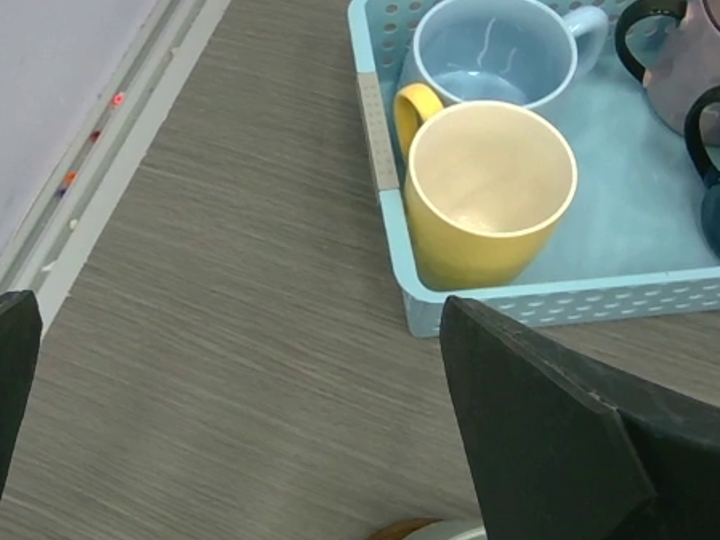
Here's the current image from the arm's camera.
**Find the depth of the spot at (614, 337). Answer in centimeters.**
42.9 cm

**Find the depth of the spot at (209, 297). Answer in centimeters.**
42.8 cm

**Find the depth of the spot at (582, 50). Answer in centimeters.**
44.4 cm

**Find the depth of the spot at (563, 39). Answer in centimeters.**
40.7 cm

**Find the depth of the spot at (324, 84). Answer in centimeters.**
49.7 cm

